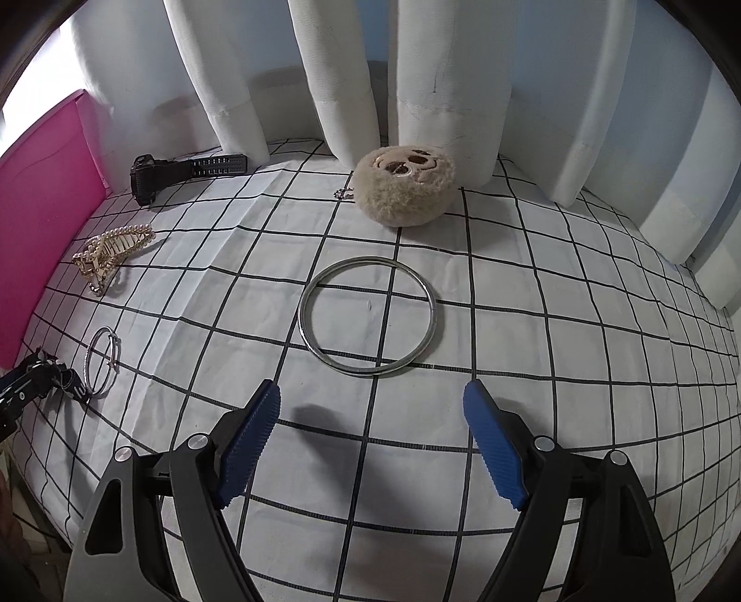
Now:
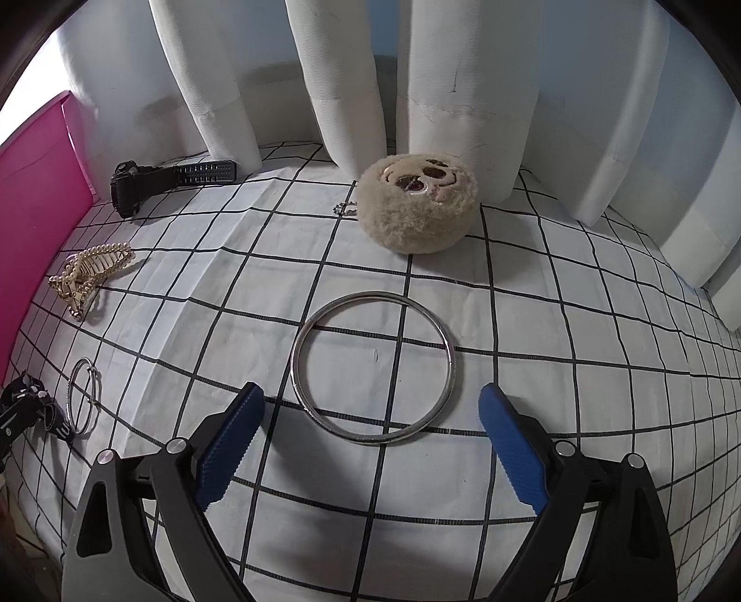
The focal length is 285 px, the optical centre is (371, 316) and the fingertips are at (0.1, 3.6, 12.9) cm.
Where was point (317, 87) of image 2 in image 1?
[318, 90]
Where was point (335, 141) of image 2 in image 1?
[335, 137]
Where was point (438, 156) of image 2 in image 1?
[423, 147]
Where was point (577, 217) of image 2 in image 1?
[554, 199]
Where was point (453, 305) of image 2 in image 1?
[436, 267]
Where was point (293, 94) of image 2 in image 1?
[297, 97]
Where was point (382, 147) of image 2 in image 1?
[376, 142]
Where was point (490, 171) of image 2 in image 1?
[469, 159]
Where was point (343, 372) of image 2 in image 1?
[341, 319]
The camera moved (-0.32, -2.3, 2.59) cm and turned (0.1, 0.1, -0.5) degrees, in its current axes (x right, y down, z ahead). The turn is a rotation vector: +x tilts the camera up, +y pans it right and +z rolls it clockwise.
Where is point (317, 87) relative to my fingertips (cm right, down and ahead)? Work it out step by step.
Same point in image 1: (318, 90)
Lens distortion: too large to triangulate
Depth ≈ 13.8 cm
Right of the camera ≈ -3.5 cm
Down from the camera ≈ -14.8 cm
Offset = (right, down, depth) - fingertips = (-3.5, -14.8, 13.8) - (0.1, 3.6, 12.9) = (-3.6, -18.4, 0.9) cm
Between the fingers? no
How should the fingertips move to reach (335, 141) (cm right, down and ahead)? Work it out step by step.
Same point in image 1: (335, 137)
Lens distortion: too large to triangulate
Depth ≈ 17.6 cm
Right of the camera ≈ -2.6 cm
Down from the camera ≈ -12.6 cm
Offset = (right, down, depth) - fingertips = (-2.6, -12.6, 17.6) - (0.1, 3.6, 12.9) = (-2.7, -16.2, 4.7) cm
Between the fingers? no
